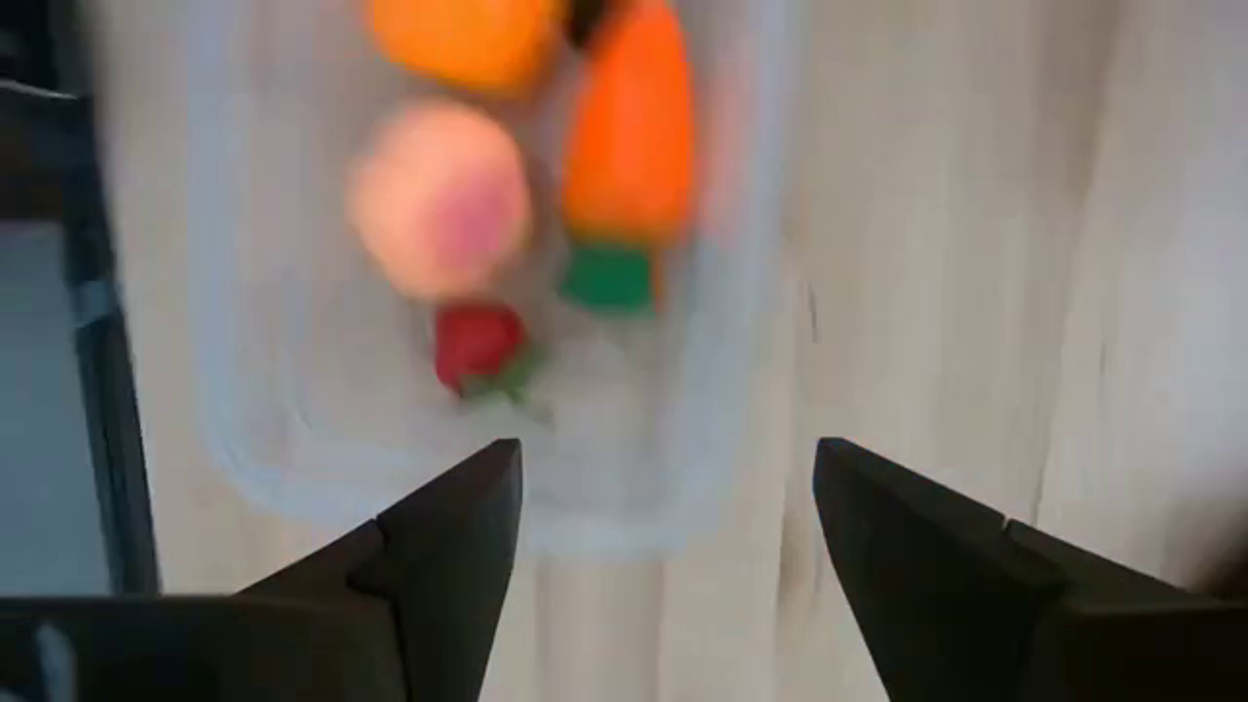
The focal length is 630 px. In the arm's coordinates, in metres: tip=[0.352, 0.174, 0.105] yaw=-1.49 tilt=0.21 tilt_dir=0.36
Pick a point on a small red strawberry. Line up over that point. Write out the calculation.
Small red strawberry: at (478, 346)
Spot straight below the gripper: (669, 354)
Gap right in the picture: about -0.060 m
Gap up in the picture: about 0.007 m
Picture right, in the arm's axes = (cos(yaw), sin(yaw)) = (cos(-1.49), sin(-1.49)) = (0.081, -0.997)
Picture up, in the arm's axes = (-sin(yaw), cos(yaw)) = (0.997, 0.081)
Move = gap right * picture right + gap up * picture up = -0.060 * (0.081, -0.997) + 0.007 * (0.997, 0.081) = (0.002, 0.060) m
New position = tip + move = (0.352, 0.174) + (0.002, 0.060) = (0.354, 0.234) m
Length of the move = sqrt(0.002^2 + 0.060^2) = 0.060 m
Lined up to begin with (within 0.02 m)? 0.060 >= 0.02, so no
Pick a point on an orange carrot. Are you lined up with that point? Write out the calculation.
Orange carrot: at (634, 141)
Spot straight below the gripper: (669, 354)
Gap right in the picture: about -0.011 m
Gap up in the picture: about 0.066 m
Picture right, in the arm's axes = (cos(yaw), sin(yaw)) = (cos(-1.49), sin(-1.49)) = (0.081, -0.997)
Picture up, in the arm's axes = (-sin(yaw), cos(yaw)) = (0.997, 0.081)
Move = gap right * picture right + gap up * picture up = -0.011 * (0.081, -0.997) + 0.066 * (0.997, 0.081) = (0.065, 0.016) m
New position = tip + move = (0.352, 0.174) + (0.065, 0.016) = (0.417, 0.190) m
Length of the move = sqrt(0.065^2 + 0.016^2) = 0.067 m
Lined up (within 0.02 m)? 0.067 >= 0.02, so no
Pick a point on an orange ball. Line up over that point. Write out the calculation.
Orange ball: at (472, 30)
Spot straight below the gripper: (669, 354)
Gap right in the picture: about -0.054 m
Gap up in the picture: about 0.094 m
Picture right, in the arm's axes = (cos(yaw), sin(yaw)) = (cos(-1.49), sin(-1.49)) = (0.081, -0.997)
Picture up, in the arm's axes = (-sin(yaw), cos(yaw)) = (0.997, 0.081)
Move = gap right * picture right + gap up * picture up = -0.054 * (0.081, -0.997) + 0.094 * (0.997, 0.081) = (0.089, 0.061) m
New position = tip + move = (0.352, 0.174) + (0.089, 0.061) = (0.441, 0.235) m
Length of the move = sqrt(0.089^2 + 0.061^2) = 0.108 m
Lined up to begin with (within 0.02 m)? 0.108 >= 0.02, so no
